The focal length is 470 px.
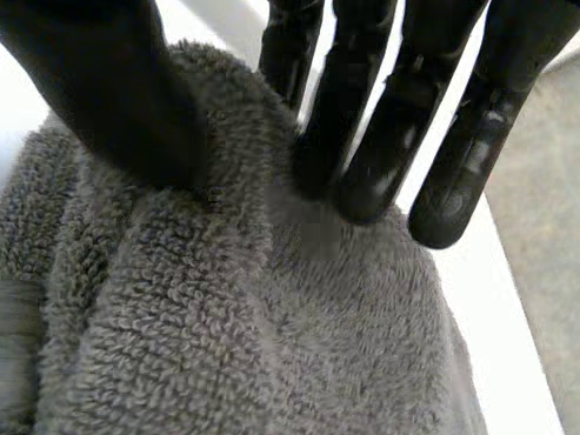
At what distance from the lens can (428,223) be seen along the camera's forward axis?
0.362 feet

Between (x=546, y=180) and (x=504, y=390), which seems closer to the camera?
(x=504, y=390)

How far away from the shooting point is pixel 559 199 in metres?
0.684

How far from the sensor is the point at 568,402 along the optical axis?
0.566m

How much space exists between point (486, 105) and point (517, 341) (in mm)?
544

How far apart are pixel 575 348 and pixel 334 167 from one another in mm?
613

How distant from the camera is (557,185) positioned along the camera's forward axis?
69.7 cm

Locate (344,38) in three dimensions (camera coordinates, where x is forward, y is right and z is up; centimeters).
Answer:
(13.4, 1.5, 5.1)

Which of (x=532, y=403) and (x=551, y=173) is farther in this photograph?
(x=551, y=173)

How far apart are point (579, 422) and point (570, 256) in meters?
0.220

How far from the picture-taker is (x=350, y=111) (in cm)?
13.0

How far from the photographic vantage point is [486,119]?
0.361ft

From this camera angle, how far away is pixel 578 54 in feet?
2.493

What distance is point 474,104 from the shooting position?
0.366 ft

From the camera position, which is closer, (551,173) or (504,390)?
(504,390)

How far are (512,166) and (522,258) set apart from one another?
0.165 m

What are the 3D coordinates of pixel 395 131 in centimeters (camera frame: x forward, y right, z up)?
(11.6, 2.6, 2.1)

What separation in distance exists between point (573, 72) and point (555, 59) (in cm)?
3.7

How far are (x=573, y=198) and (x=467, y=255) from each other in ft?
0.787

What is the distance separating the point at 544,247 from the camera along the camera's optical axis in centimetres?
66.9

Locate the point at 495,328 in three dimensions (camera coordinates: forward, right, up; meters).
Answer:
(0.523, 0.237, -0.128)
